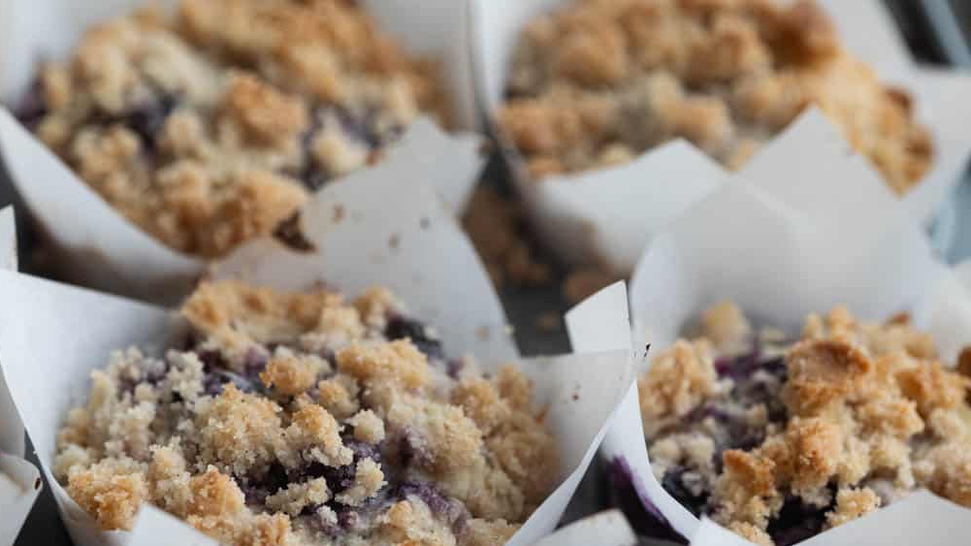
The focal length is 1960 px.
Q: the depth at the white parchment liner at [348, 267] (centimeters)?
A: 30.6
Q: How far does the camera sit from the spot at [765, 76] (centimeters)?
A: 33.8
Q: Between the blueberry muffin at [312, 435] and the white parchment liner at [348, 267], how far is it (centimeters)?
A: 4.4
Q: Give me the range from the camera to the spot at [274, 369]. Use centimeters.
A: 27.8
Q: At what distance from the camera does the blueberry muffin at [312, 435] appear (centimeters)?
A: 27.0
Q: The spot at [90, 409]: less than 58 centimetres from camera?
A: yep
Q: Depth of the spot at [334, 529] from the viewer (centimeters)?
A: 26.6
